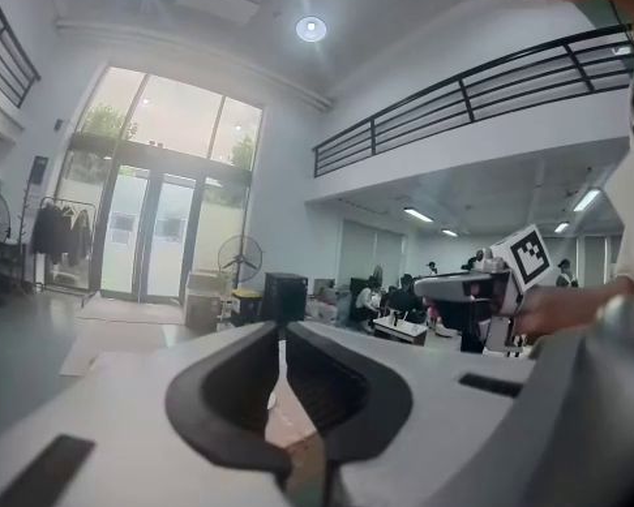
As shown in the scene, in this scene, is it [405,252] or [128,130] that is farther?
[405,252]

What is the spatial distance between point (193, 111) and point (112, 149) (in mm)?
1692

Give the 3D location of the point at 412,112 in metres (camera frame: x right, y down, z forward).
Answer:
(1.491, -1.970, 2.350)

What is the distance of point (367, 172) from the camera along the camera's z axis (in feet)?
8.974

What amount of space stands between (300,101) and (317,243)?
11.540 feet

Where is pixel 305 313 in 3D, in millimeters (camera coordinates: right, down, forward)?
(-179, 1069, 3463)

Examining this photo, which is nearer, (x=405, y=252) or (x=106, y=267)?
(x=106, y=267)

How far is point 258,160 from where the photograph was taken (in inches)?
134.99

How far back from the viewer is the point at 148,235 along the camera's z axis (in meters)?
2.502

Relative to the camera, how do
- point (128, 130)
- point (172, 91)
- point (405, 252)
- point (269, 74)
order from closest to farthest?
point (128, 130), point (172, 91), point (269, 74), point (405, 252)

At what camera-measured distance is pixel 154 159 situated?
235.4 centimetres

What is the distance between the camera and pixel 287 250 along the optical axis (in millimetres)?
3926

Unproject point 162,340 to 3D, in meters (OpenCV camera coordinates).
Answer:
(-1.758, 1.118, 1.811)

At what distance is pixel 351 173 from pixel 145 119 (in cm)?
379.7

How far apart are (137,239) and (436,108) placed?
4.906m

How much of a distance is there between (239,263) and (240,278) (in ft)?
0.840

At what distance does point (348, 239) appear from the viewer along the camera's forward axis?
503.0cm

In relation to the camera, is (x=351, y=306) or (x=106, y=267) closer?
(x=106, y=267)

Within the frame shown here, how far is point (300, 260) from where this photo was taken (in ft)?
13.549

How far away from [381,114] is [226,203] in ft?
10.492

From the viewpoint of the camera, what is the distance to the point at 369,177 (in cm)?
268.9

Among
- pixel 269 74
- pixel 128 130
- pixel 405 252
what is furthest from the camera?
pixel 405 252

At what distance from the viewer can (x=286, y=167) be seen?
12.435ft
